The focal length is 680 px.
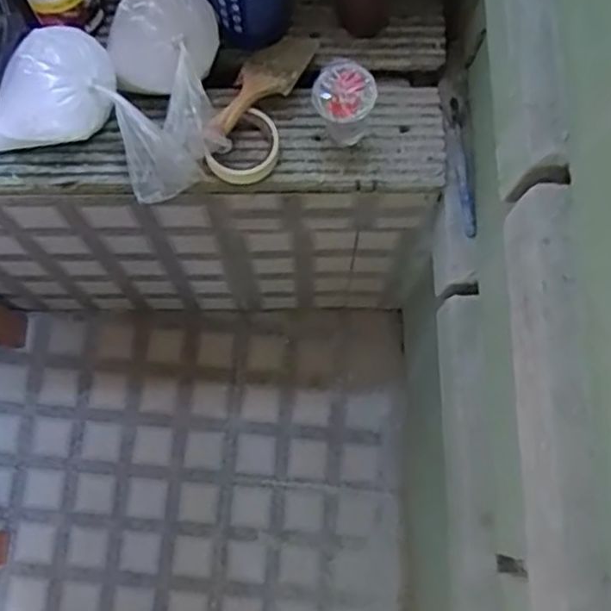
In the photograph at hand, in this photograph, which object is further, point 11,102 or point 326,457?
point 326,457

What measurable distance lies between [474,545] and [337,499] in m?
0.542

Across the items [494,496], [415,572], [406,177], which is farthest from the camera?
[415,572]

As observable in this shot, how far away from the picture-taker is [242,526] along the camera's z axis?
1.256m

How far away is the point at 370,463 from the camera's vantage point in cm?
129.6

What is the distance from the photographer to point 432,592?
3.926ft

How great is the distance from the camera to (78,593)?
1.205 meters

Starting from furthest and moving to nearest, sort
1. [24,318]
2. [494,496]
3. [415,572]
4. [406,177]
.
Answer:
[24,318]
[415,572]
[406,177]
[494,496]

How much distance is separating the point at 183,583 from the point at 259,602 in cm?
14.7

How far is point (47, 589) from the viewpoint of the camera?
3.969 feet

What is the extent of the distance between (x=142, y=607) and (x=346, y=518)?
0.411 metres

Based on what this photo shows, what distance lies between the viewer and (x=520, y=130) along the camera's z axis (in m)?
0.612

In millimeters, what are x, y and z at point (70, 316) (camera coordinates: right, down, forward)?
(-472, 28, 1356)

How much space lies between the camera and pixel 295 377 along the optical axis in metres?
1.358

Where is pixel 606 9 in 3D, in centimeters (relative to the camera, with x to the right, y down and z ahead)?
(22.9, -22.3, 54.9)

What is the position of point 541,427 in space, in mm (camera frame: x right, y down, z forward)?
(188, 100, 543)

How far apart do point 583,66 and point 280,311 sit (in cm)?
85.0

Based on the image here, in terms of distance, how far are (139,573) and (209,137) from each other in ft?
2.734

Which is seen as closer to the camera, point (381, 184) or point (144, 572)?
point (381, 184)

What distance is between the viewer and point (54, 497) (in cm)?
125.8

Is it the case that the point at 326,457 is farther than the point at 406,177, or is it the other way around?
the point at 326,457

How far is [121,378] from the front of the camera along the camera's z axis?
4.337 feet

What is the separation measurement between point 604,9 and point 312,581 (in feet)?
3.369
